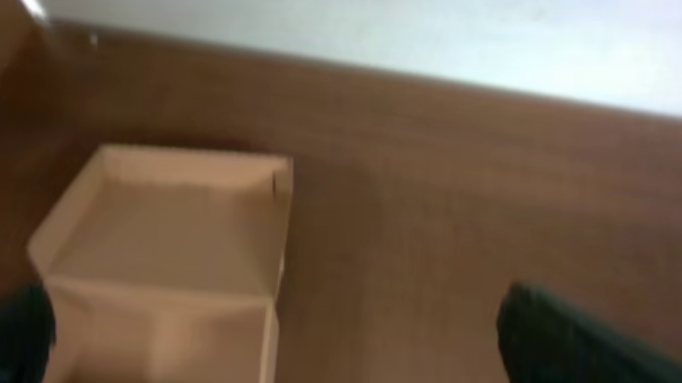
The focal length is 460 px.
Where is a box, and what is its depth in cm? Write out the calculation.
Position in the image: (158, 241)
Edge pixels: (38, 270), (281, 270)
Size in pixels = 281 - 38 = 243 px
Actual size: about 25.6 cm
Depth = focal length * actual size / size in pixels = 460 * 25.6 / 243 = 48.5 cm
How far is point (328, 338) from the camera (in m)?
0.439
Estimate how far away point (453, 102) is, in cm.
58.0
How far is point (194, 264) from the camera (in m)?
0.485
